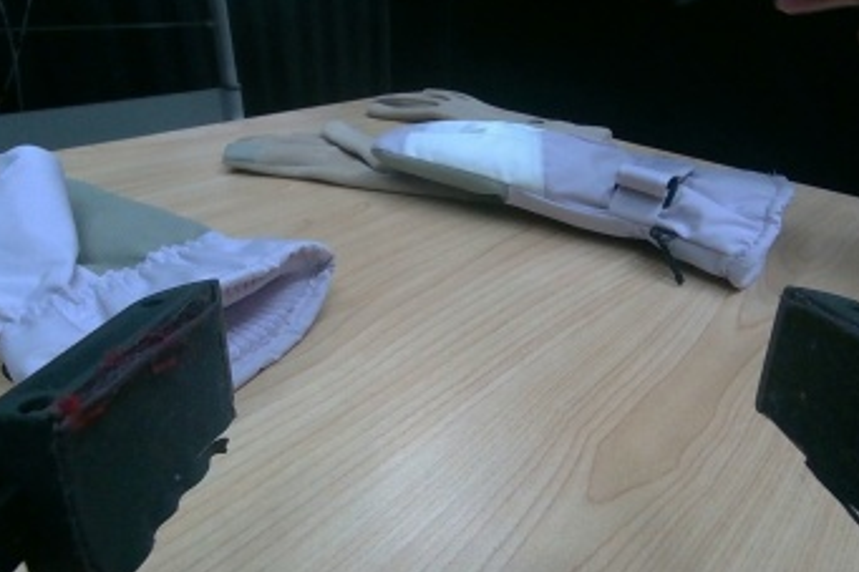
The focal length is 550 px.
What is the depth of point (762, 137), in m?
0.50
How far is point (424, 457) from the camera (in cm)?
17.0
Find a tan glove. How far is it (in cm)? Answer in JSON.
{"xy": [434, 104], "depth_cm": 55.2}
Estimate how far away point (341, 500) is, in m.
0.15
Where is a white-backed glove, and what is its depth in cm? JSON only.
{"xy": [704, 210], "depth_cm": 26.7}
